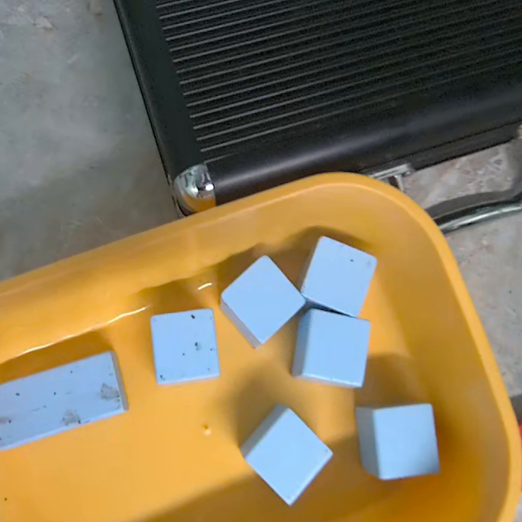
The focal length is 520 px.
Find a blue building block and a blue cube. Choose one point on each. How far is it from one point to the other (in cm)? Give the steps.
Blue building block: pixel (397, 430), depth: about 24.5 cm
Blue cube: pixel (263, 301), depth: about 24.9 cm
Offset across the image: about 8.5 cm
Depth offset = 24.9 - 24.5 = 0.4 cm
Total distance = sqrt(offset across the image^2 + depth offset^2) = sqrt(8.5^2 + 0.4^2) = 8.5 cm
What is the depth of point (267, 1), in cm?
23.6
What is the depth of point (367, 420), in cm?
25.4
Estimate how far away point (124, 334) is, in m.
0.270
